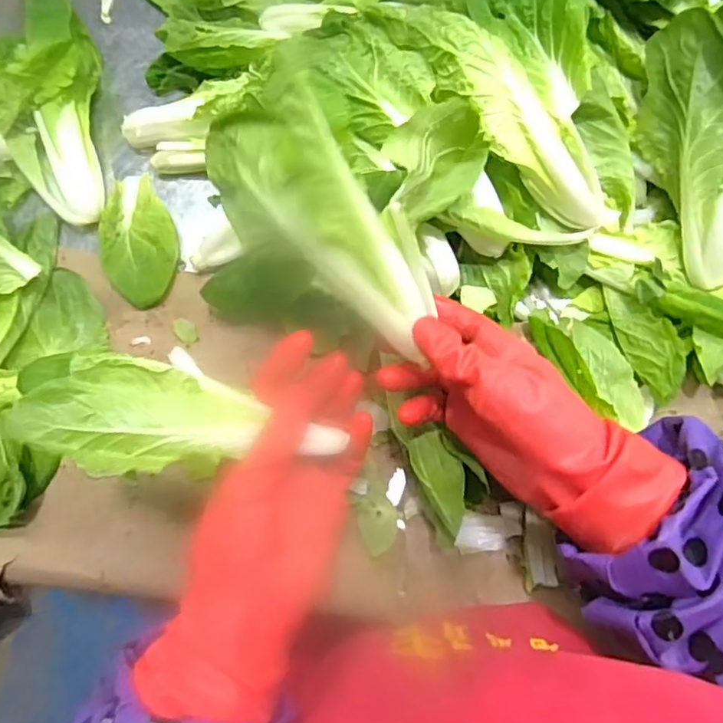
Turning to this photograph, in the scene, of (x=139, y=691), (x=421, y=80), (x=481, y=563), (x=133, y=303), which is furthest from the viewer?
(x=133, y=303)

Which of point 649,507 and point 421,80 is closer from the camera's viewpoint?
point 649,507

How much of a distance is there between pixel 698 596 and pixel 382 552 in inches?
8.61

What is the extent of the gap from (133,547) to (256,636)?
19.1cm

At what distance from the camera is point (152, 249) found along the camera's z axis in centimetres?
50.5

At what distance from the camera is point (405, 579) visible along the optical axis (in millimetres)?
439

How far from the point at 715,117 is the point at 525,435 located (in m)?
0.296

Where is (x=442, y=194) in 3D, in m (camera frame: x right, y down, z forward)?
(0.054, -0.114, 0.382)

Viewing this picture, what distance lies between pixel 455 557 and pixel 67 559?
276mm

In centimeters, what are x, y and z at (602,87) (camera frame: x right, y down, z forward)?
(18.5, -21.2, 42.6)

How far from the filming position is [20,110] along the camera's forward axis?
0.483 metres

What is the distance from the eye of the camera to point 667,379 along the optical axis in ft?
1.426

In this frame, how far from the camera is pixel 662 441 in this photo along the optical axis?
13.52 inches

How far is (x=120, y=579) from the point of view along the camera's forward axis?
17.62 inches

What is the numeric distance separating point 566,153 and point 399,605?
338mm

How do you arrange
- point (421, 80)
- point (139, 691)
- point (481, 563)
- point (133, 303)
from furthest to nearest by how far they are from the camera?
1. point (133, 303)
2. point (481, 563)
3. point (421, 80)
4. point (139, 691)

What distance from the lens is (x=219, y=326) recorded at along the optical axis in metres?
0.496

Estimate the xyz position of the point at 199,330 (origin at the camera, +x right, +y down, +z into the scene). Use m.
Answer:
(-0.135, -0.030, 0.496)

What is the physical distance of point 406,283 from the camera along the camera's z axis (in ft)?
1.074

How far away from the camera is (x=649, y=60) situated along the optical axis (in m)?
0.428

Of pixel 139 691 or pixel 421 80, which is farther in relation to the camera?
pixel 421 80

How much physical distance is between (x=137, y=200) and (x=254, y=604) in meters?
0.363

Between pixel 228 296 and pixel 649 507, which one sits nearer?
pixel 649 507
